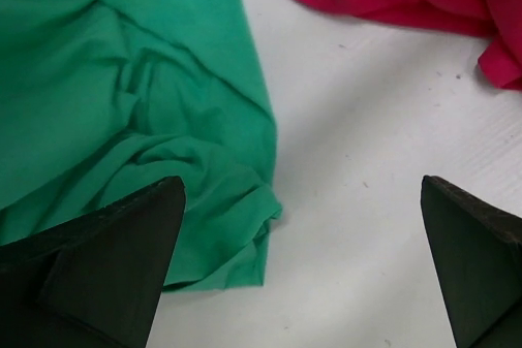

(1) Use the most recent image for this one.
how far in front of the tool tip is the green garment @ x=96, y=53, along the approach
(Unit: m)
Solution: 0.12 meters in the pointing direction.
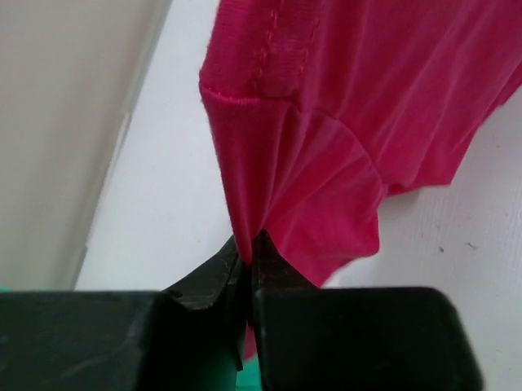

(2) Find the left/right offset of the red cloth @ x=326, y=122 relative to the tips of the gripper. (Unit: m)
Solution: Probably 0.03 meters to the right.
